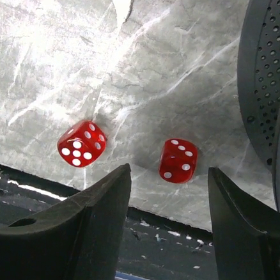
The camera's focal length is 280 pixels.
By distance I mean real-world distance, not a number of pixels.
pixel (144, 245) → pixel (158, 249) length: 11 mm
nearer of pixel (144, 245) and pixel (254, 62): pixel (254, 62)
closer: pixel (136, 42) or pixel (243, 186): pixel (136, 42)
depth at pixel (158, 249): 202 mm
